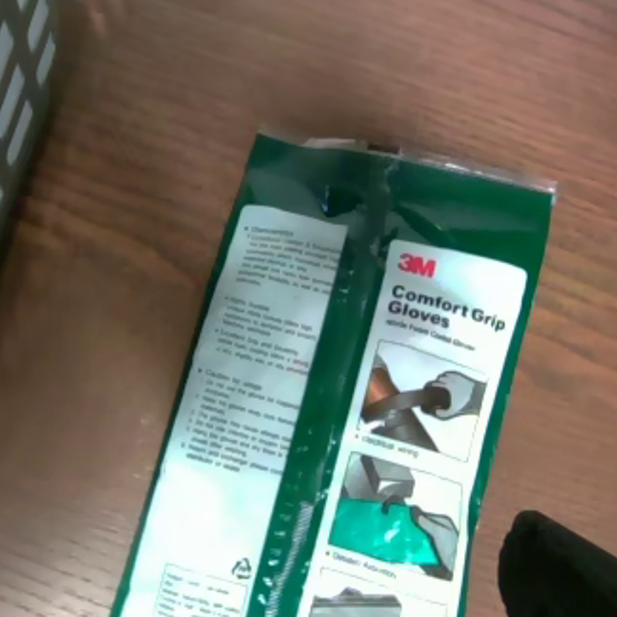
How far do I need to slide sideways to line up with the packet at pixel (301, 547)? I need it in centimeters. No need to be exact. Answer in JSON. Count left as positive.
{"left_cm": -3}
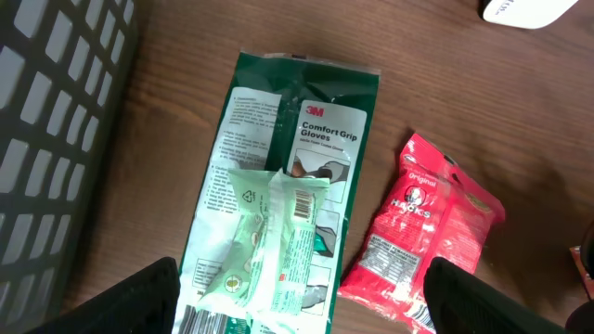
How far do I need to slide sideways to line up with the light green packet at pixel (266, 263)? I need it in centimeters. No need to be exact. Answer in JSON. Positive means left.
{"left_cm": 2}
